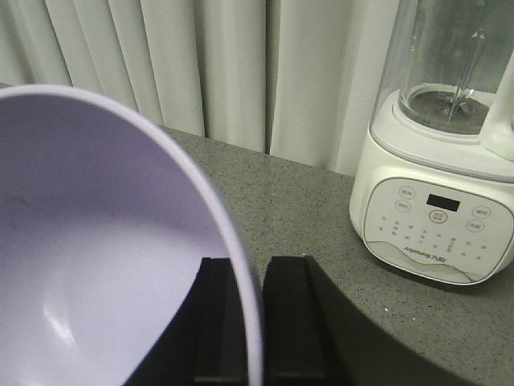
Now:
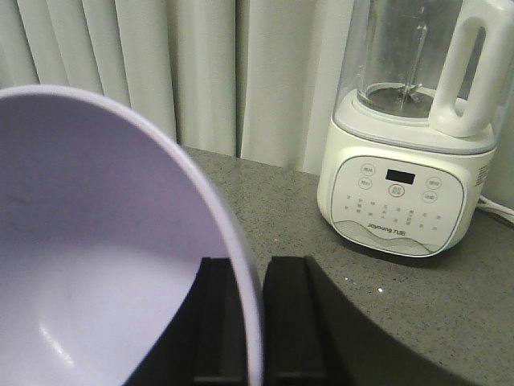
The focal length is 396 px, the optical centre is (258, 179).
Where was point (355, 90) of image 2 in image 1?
[397, 94]
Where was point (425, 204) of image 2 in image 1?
[469, 233]
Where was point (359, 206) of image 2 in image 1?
[395, 228]
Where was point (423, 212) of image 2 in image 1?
[467, 241]
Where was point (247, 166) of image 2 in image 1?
[277, 164]
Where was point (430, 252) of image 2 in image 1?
[471, 281]
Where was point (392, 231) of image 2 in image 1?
[430, 256]
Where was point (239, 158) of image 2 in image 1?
[269, 155]
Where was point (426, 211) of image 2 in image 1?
[470, 240]
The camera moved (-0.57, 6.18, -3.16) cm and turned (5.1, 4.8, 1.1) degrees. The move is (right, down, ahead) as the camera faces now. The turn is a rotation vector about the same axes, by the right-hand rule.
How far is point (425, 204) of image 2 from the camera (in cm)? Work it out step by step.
In image 1: (469, 233)
Lens distortion: small
Corrected for the turn = (469, 233) rotated by (-5.1, -4.8, -1.1) degrees = (432, 263)
Parallax in y = 263 - 204 = 59 px
Pixels from centre = 263 - 179 = 84 px
Depth = (focal length * move down - pixels from centre * move ahead) / parallax = (396 * 6.18 - 84 * (-3.16)) / 59 = (2447.28 - (-265.44)) / 59 = 2712.72 / 59 = 46.0 cm
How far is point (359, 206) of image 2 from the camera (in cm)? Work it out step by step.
In image 1: (395, 228)
Lens distortion: small
Corrected for the turn = (395, 228) rotated by (-5.1, -4.8, -1.1) degrees = (362, 260)
Parallax in y = 260 - 206 = 54 px
Pixels from centre = 260 - 179 = 81 px
Depth = (focal length * move down - pixels from centre * move ahead) / parallax = (396 * 6.18 - 81 * (-3.16)) / 54 = (2447.28 - (-255.96)) / 54 = 2703.24 / 54 = 50.1 cm
